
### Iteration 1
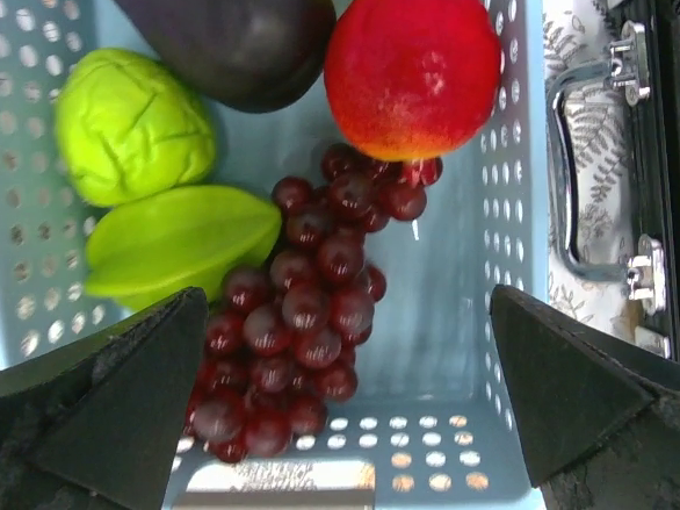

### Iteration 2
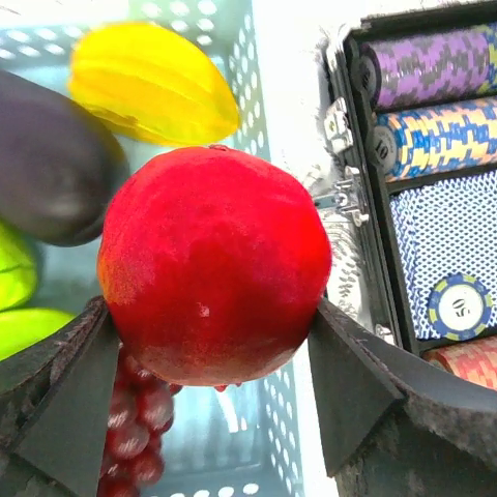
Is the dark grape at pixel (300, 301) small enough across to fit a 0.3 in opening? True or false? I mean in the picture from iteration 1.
false
